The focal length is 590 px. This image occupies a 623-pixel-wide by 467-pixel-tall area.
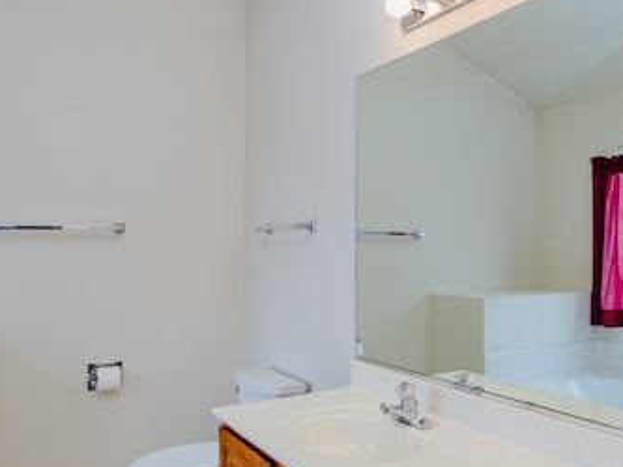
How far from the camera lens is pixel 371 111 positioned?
207 centimetres

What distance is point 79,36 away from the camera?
2856 millimetres

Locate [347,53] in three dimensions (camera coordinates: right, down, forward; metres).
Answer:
(0.14, -0.67, 2.22)

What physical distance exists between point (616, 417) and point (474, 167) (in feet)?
2.59

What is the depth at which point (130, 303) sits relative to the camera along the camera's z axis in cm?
292

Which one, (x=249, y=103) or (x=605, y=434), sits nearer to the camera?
(x=605, y=434)

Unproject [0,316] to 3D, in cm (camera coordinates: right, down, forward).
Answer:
(-132, 37, 270)

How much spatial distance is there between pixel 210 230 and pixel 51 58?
1.03 m

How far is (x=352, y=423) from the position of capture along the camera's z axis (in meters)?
1.75

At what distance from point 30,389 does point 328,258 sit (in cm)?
149

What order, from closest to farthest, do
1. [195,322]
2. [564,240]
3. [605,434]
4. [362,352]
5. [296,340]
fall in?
1. [605,434]
2. [564,240]
3. [362,352]
4. [296,340]
5. [195,322]

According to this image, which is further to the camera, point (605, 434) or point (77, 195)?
point (77, 195)

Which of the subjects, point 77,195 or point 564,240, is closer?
point 564,240

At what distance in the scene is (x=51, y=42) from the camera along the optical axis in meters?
2.81

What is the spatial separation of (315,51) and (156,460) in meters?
1.77

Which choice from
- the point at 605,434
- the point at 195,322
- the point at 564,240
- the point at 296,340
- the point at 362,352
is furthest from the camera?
the point at 195,322

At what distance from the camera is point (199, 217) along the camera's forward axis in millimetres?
3071

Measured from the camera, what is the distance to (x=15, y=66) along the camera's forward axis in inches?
108

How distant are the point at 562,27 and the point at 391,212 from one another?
80cm

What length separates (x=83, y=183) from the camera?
2849 millimetres

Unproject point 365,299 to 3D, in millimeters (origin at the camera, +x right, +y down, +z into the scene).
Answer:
(198, 238, 2070)

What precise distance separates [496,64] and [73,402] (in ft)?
7.74

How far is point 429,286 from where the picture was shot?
5.97 ft
